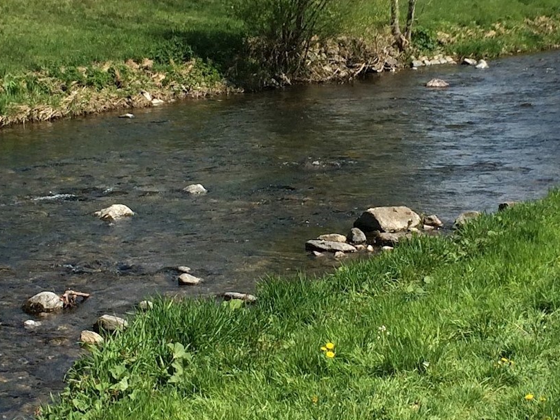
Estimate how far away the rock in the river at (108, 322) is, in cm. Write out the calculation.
Opposite edges: (93, 324), (128, 324)
Real size ≈ 35.3 cm
Apparent size = 128 - 93 = 35 px
Focal length ≈ 840 px
Distance = focal length · real size / apparent size = 840 · 35.3 / 35 = 847.2 cm
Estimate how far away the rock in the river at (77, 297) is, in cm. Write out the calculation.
Opposite edges: (62, 301), (90, 293)
Real size ≈ 33.2 cm
Apparent size = √((90 - 62)² + (301 - 293)²) = 29 px
Distance = focal length · real size / apparent size = 840 · 33.2 / 29 = 961.7 cm
